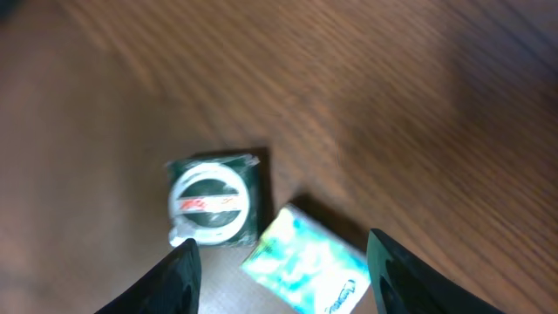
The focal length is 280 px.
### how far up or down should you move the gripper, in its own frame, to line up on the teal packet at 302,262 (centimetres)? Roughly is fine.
down: 7

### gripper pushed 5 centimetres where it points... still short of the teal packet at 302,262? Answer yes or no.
Yes

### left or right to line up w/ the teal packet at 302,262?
right

